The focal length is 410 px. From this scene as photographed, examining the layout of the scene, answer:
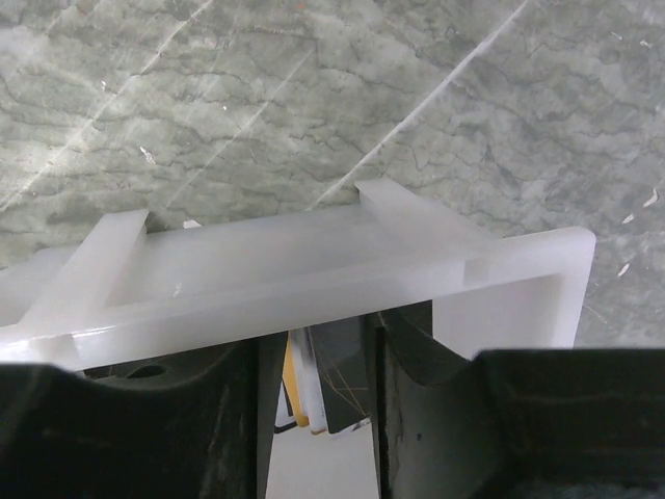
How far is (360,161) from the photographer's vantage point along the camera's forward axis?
161 millimetres

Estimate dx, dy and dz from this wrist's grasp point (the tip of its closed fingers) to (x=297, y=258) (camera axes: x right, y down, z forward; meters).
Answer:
(-0.009, -0.013, -0.030)

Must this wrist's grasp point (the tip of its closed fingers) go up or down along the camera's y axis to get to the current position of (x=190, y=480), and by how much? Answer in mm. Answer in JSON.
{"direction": "down", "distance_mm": 21}

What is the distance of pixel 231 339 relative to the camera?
0.085m

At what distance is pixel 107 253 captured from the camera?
0.107 metres

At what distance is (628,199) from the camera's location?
0.680ft

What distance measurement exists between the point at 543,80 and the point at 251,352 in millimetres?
159

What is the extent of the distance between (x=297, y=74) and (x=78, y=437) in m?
0.130

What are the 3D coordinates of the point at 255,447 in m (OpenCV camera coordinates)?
(-0.021, 0.051, 0.102)

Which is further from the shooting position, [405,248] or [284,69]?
[284,69]

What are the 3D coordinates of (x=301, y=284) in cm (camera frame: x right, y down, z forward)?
(-0.8, 0.8, 8.7)

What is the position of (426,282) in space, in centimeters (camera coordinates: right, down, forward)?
(2.0, 0.8, 9.3)

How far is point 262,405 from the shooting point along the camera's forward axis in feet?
0.368

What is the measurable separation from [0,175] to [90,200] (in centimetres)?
2.6

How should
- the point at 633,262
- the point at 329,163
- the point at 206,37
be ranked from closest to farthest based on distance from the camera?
the point at 206,37, the point at 329,163, the point at 633,262

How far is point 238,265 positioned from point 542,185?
0.485 feet

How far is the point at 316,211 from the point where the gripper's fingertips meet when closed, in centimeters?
3.4

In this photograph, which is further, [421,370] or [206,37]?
[206,37]

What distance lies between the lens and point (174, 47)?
0.129 metres

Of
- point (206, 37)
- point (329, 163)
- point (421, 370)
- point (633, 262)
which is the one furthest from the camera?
point (633, 262)

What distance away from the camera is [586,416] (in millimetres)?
30

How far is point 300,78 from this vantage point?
0.470 feet

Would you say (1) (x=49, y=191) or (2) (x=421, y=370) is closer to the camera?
(2) (x=421, y=370)

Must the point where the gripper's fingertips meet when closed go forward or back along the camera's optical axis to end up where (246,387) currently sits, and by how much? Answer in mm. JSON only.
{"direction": "back", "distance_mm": 55}

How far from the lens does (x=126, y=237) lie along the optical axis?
0.389 ft

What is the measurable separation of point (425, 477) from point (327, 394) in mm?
113

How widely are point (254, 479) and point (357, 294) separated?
55 millimetres
